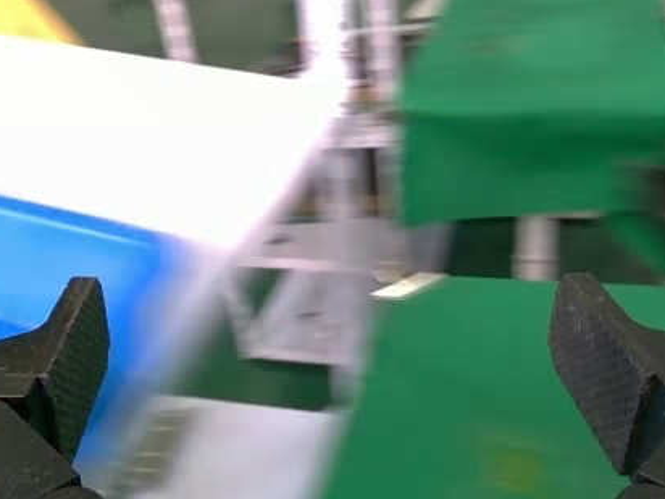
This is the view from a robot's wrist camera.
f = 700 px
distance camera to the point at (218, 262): 404 mm
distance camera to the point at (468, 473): 574 mm
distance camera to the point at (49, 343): 123 mm
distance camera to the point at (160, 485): 694 mm
